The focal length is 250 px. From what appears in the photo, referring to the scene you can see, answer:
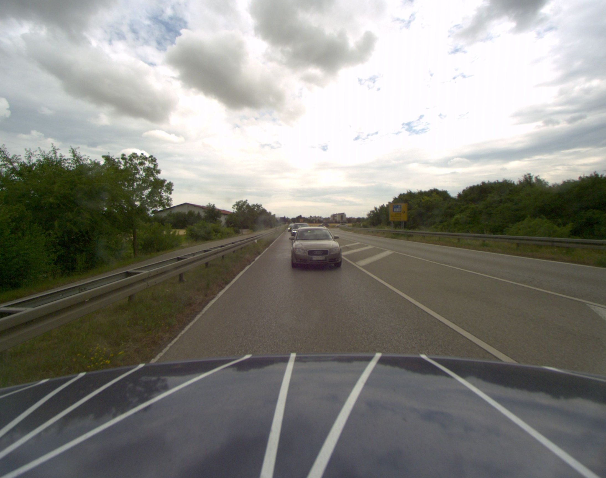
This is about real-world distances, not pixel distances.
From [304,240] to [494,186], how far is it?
30204 mm

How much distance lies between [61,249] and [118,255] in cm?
225

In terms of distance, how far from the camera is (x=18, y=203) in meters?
7.58

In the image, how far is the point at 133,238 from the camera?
1366 cm

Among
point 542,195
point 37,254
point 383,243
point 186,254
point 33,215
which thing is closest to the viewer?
point 37,254

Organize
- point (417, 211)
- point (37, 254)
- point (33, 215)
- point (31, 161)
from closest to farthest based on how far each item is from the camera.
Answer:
point (37, 254) → point (33, 215) → point (31, 161) → point (417, 211)

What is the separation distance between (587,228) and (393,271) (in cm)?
2008

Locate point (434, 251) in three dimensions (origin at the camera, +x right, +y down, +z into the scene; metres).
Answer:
(6.88, 0.64, 13.63)

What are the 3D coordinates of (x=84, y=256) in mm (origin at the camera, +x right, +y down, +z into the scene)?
(-8487, 677, 9486)

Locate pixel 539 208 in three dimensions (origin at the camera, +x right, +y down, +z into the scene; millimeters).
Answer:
(18884, -2514, 20813)

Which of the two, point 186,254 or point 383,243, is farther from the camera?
point 383,243

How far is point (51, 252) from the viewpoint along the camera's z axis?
7.97 meters

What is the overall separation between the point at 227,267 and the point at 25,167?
8.34 meters

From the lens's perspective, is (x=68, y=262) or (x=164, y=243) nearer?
(x=68, y=262)

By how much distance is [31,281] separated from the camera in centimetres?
628

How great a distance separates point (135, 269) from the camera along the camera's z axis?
33.2ft

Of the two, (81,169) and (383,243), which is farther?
(383,243)

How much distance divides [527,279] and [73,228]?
574 inches

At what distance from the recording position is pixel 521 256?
34.6ft

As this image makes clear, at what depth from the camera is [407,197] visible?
41.0 meters

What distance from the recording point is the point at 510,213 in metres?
23.0

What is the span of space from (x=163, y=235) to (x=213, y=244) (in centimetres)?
583

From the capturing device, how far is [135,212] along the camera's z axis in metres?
12.3
